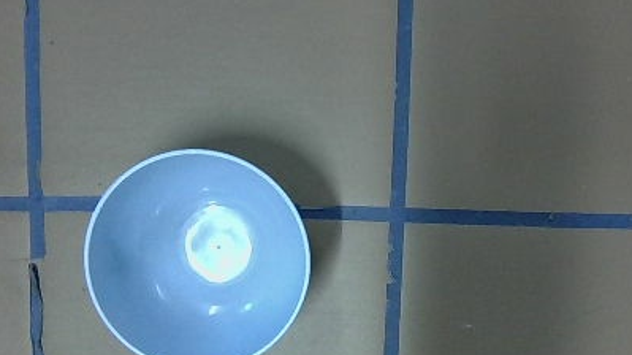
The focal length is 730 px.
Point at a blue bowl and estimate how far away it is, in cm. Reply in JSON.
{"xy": [195, 238], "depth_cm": 48.9}
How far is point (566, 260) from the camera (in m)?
0.490
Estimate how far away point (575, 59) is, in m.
0.475
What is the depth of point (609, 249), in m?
0.488
